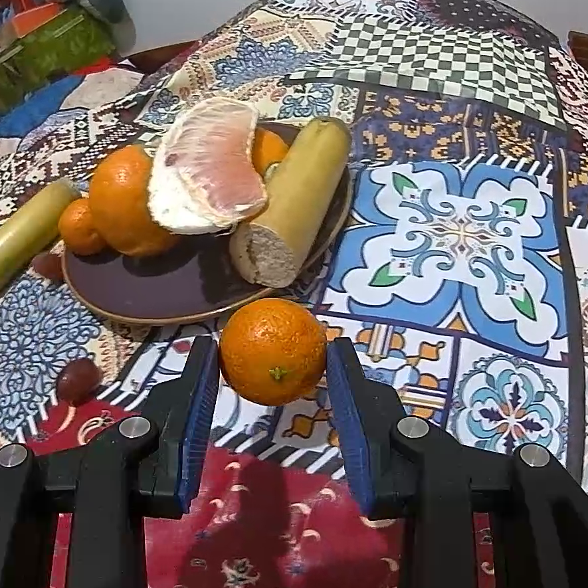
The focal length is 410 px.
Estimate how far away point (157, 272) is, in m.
0.25
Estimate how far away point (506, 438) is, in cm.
14.0
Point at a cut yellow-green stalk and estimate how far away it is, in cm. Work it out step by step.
Position in the image: (301, 203)
Endpoints: (265, 185), (325, 218)
Size in pixels = √((325 − 265)² + (218 − 185)²) = 68 px
True size ≈ 3.3 cm
Distance from the camera = focal length × true size / size in pixels = 410 × 3.3 / 68 = 19.9 cm
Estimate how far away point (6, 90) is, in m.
1.39
